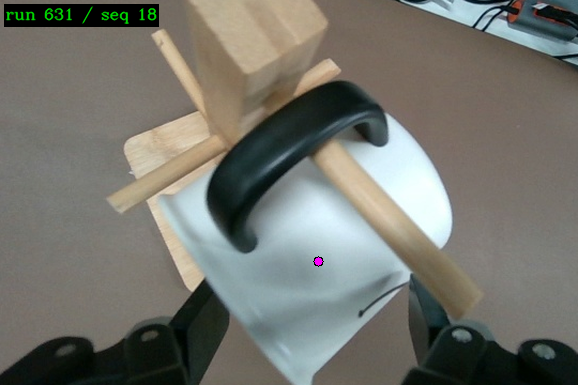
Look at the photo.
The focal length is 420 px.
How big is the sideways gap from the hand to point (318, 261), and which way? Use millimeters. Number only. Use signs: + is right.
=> 2
